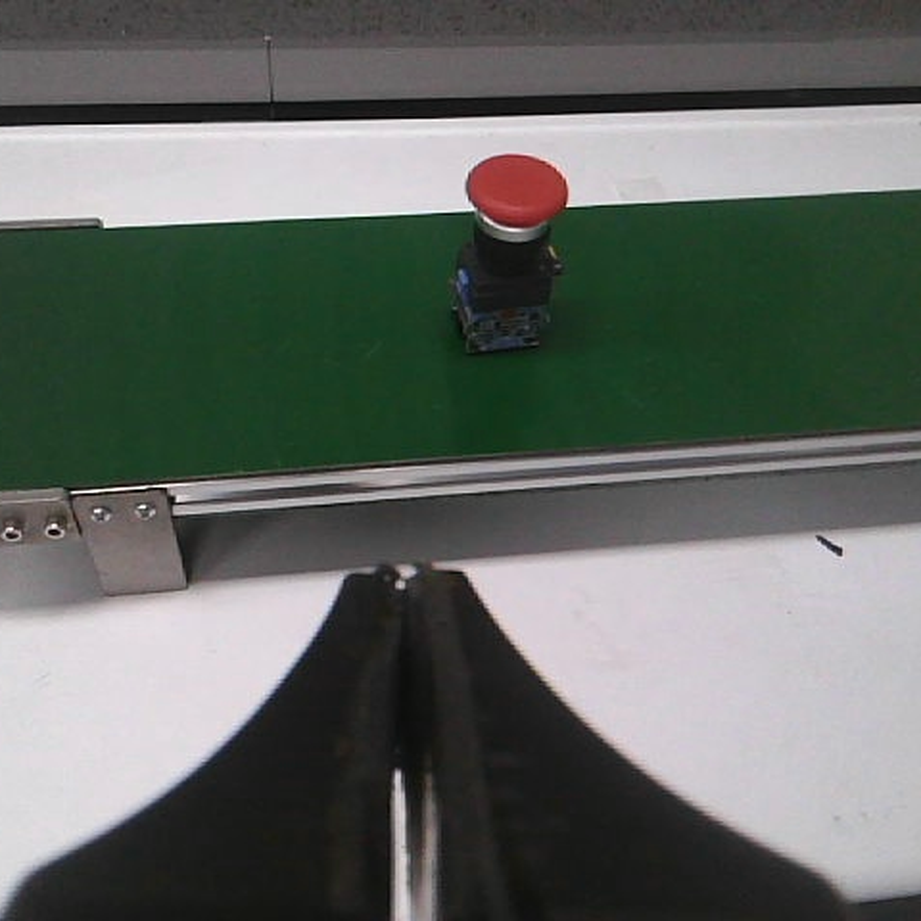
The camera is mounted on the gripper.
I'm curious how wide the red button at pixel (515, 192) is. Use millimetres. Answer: about 38 millimetres
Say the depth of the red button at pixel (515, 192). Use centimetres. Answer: about 35.4 centimetres
